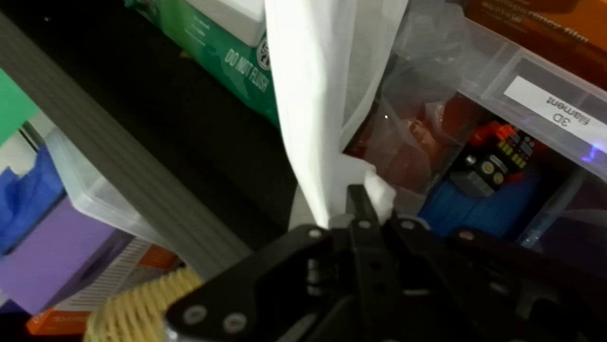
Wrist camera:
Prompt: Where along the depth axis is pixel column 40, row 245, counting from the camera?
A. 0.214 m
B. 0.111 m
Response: A

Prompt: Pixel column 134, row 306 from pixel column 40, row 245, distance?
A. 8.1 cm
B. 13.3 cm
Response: A

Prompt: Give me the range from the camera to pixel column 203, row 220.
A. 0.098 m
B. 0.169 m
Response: B

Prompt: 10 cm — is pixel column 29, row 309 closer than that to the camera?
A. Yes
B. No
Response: B

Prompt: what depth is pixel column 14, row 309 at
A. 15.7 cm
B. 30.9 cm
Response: B

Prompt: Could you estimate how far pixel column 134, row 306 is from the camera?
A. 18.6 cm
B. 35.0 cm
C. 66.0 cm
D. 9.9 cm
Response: A

